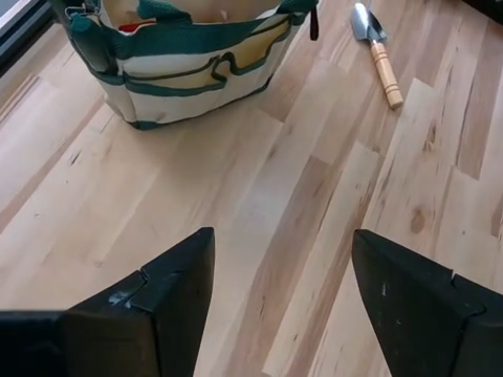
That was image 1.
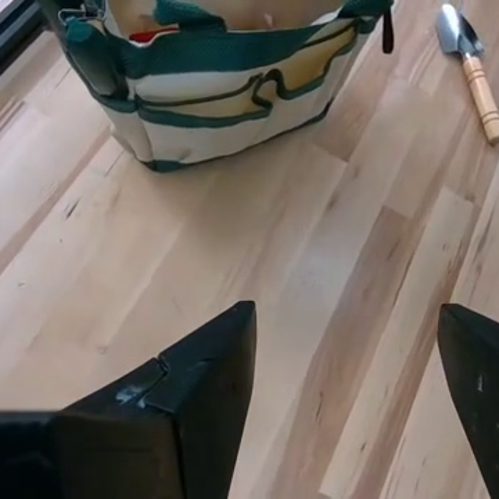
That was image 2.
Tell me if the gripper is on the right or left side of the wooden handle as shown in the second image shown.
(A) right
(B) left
B
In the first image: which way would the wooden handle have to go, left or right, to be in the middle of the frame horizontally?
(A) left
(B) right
A
